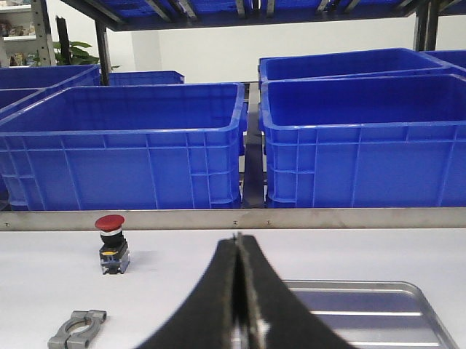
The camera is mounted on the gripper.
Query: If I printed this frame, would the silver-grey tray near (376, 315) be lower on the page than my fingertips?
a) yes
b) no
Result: a)
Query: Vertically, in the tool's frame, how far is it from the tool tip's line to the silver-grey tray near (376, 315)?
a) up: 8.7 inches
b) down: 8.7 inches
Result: b)
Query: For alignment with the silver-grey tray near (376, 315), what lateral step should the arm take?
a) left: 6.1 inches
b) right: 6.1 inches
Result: b)
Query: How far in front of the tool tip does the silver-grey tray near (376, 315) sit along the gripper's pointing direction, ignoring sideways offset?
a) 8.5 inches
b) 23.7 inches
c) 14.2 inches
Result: a)
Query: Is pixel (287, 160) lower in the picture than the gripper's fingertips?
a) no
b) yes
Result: a)
